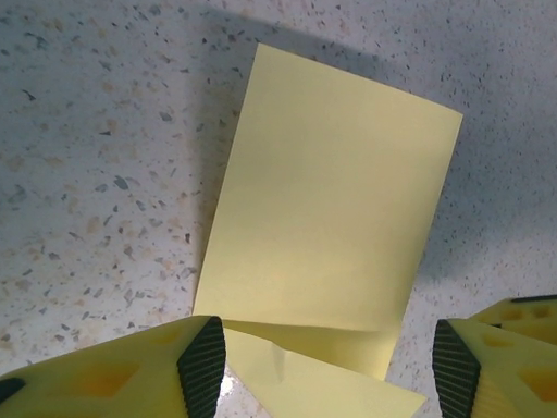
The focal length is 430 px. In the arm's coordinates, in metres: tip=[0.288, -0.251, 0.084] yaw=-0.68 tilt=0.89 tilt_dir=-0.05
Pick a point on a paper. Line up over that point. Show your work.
Paper: at (338, 161)
Going straight down, the gripper lands at: (178, 282)
Offset right in the image ≈ 0.046 m
Offset up in the image ≈ 0.043 m
Image right, in the arm's axes = (cos(yaw), sin(yaw)) = (cos(-0.68), sin(-0.68)) = (0.778, -0.629)
Image up, in the arm's axes = (-sin(yaw), cos(yaw)) = (0.629, 0.778)
Move = offset right * image right + offset up * image up = 0.046 * (0.778, -0.629) + 0.043 * (0.629, 0.778) = (0.063, 0.005) m
New position = tip + move = (0.288, -0.251) + (0.063, 0.005) = (0.351, -0.246) m
Distance to move = sqrt(0.063^2 + 0.005^2) = 0.063 m
Lined up before the move (within 0.02 m)? 0.063 >= 0.02, so no
